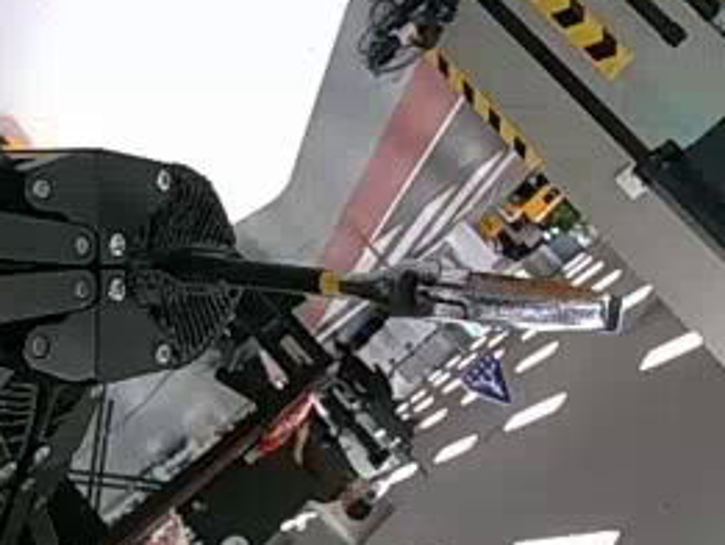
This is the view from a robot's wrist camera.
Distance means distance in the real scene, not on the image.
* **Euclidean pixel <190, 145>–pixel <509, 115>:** 7.9 feet
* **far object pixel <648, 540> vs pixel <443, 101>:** pixel <443, 101>
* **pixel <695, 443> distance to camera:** 11.7 feet
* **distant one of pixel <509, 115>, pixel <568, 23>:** pixel <509, 115>
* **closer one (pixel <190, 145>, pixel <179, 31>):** pixel <179, 31>
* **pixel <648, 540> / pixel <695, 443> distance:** 2.6 feet
